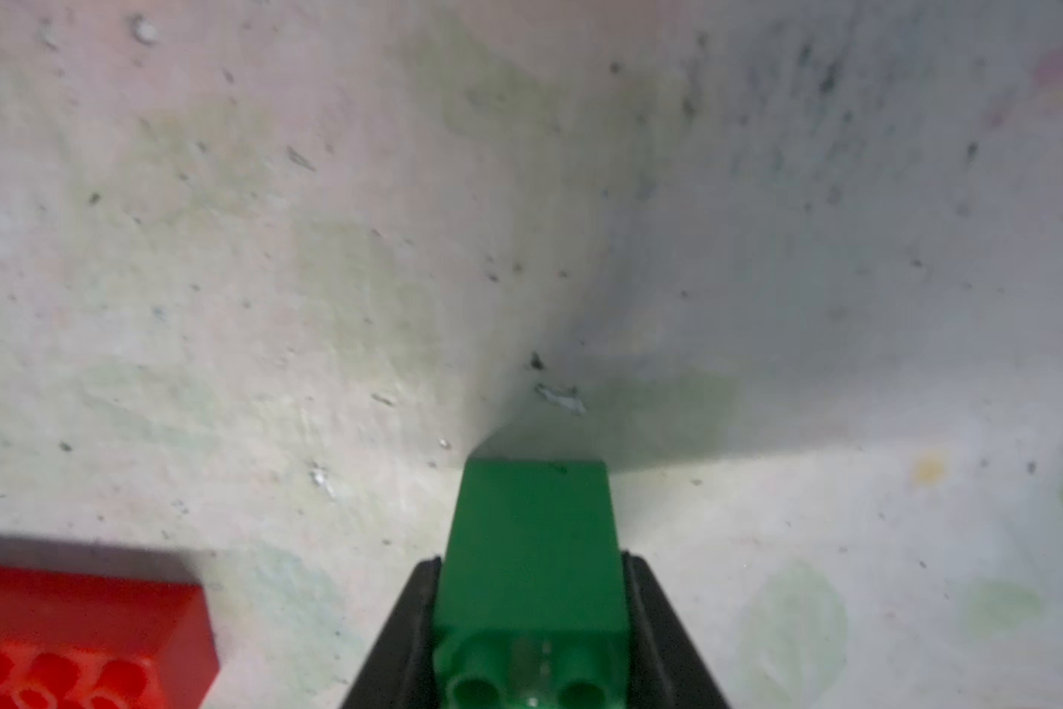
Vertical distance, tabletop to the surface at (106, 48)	0.0 cm
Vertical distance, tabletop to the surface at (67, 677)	1.8 cm
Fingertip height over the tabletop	2.3 cm
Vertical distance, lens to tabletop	9.4 cm
